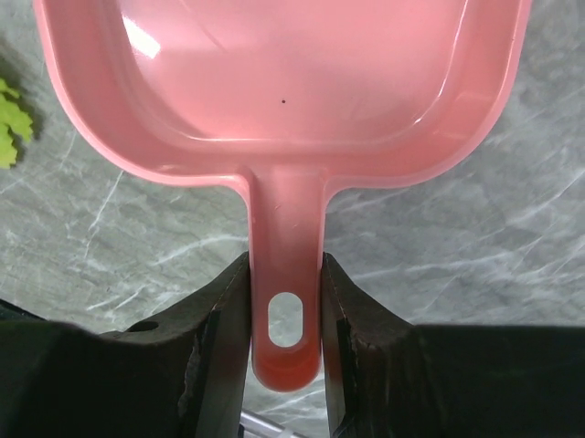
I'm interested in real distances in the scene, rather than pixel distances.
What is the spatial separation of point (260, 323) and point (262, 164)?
2.26 inches

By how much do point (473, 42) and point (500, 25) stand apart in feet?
0.043

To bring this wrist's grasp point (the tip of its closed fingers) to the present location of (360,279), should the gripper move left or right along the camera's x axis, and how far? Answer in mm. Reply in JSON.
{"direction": "right", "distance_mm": 38}

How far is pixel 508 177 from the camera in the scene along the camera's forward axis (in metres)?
0.160

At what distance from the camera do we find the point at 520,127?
0.148 meters

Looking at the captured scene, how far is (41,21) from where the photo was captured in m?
0.100

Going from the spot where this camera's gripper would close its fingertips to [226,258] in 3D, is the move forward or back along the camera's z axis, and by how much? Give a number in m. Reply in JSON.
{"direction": "forward", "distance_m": 0.035}

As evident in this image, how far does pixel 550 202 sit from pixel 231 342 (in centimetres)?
16.0

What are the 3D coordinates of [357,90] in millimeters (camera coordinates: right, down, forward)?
(22, -48, 137)

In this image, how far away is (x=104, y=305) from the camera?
20.1 centimetres

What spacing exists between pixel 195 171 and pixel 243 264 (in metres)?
0.036

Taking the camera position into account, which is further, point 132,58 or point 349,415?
point 132,58

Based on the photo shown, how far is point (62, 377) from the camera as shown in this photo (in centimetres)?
3.3

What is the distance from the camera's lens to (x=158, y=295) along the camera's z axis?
0.197 m

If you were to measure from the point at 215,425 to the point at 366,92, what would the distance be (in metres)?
0.119

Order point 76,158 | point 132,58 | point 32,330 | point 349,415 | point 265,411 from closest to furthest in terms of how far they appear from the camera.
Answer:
point 32,330 → point 349,415 → point 132,58 → point 76,158 → point 265,411

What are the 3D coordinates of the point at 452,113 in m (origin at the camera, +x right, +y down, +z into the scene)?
(0.055, -0.037, 0.129)

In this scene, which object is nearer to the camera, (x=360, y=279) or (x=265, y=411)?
(x=360, y=279)

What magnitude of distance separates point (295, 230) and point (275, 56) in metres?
0.065

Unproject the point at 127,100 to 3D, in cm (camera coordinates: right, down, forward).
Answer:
(-6.3, -4.3, 13.0)

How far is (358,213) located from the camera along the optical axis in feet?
0.557

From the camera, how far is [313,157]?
13.4cm

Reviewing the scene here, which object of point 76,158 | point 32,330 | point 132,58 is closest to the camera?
point 32,330

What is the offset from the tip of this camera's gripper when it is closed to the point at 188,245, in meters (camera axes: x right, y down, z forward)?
(-0.050, -0.005, 0.030)

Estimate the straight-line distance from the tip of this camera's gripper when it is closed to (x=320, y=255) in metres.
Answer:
0.026

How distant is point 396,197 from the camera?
16.5cm

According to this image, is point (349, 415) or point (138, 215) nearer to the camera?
point (349, 415)
